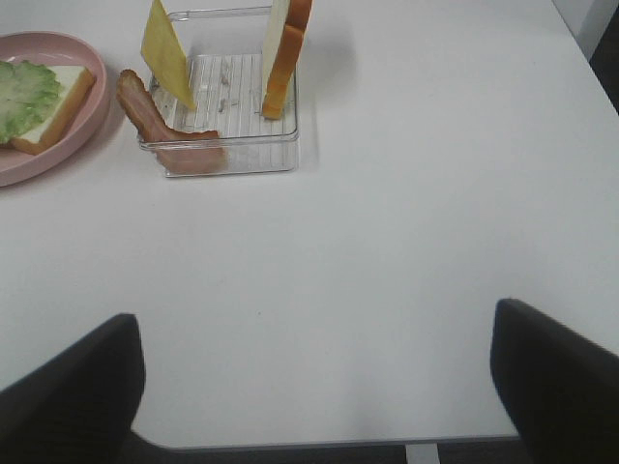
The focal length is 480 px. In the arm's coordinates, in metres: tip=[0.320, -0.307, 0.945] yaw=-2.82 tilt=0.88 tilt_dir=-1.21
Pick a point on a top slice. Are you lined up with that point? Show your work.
Top slice: at (288, 18)
Going straight down, the gripper lands at: (316, 431)
Offset right in the picture: about -0.017 m
Offset up in the picture: about 0.299 m
Picture right, in the arm's axes = (cos(yaw), sin(yaw)) = (cos(-2.82), sin(-2.82)) = (-0.949, -0.316)
Picture up, in the arm's axes = (-sin(yaw), cos(yaw)) = (0.316, -0.949)
Move = offset right * picture right + offset up * picture up = -0.017 * (-0.949, -0.316) + 0.299 * (0.316, -0.949) = (0.111, -0.278) m
New position = tip + move = (0.320, -0.307) + (0.111, -0.278) = (0.431, -0.585) m
Distance to move = sqrt(0.111^2 + (-0.278)^2) = 0.299 m
Lined up (within 0.02 m)? 0.299 >= 0.02, so no
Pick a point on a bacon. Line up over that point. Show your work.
Bacon: at (133, 99)
Going straight down, the gripper lands at: (316, 431)
Offset right in the picture: about -0.141 m
Offset up in the picture: about 0.240 m
Picture right, in the arm's axes = (cos(yaw), sin(yaw)) = (cos(-2.82), sin(-2.82)) = (-0.949, -0.316)
Picture up, in the arm's axes = (-sin(yaw), cos(yaw)) = (0.316, -0.949)
Move = offset right * picture right + offset up * picture up = -0.141 * (-0.949, -0.316) + 0.240 * (0.316, -0.949) = (0.210, -0.183) m
New position = tip + move = (0.320, -0.307) + (0.210, -0.183) = (0.530, -0.490) m
Distance to move = sqrt(0.210^2 + (-0.183)^2) = 0.279 m
Lined up before the move (within 0.02 m)? 0.279 >= 0.02, so no
